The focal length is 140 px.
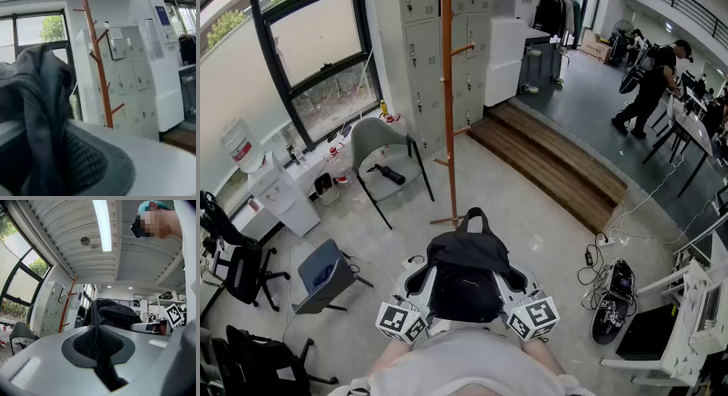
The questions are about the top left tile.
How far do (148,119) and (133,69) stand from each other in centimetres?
74.9

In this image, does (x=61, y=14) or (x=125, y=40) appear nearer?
(x=125, y=40)

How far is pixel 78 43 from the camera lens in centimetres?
180.6

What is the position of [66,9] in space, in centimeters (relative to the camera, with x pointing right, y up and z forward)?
(-47.7, 150.1, 195.8)

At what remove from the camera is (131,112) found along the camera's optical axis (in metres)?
1.944

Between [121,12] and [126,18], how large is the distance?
148 millimetres

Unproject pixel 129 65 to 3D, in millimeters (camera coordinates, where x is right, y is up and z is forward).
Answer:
(426, 418, 1861)

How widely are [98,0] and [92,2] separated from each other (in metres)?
0.145

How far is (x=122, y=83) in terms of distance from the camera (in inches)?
72.44

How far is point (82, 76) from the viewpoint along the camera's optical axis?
1.976 metres

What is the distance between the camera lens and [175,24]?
11.214 ft

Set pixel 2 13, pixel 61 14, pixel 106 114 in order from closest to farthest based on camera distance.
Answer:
1. pixel 106 114
2. pixel 2 13
3. pixel 61 14

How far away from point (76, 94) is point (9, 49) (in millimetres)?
1399

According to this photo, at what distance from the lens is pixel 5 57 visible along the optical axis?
1.795 meters

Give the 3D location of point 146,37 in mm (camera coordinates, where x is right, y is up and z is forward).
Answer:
(828, 918, 2125)

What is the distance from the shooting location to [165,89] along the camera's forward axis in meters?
2.150

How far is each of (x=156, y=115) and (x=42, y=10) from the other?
8.312ft

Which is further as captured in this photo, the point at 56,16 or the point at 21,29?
the point at 56,16

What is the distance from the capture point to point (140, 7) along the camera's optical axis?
2.504 meters

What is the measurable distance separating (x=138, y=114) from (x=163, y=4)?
267.9 centimetres

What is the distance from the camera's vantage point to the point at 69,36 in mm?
2139

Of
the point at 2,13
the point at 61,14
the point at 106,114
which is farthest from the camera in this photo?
the point at 61,14
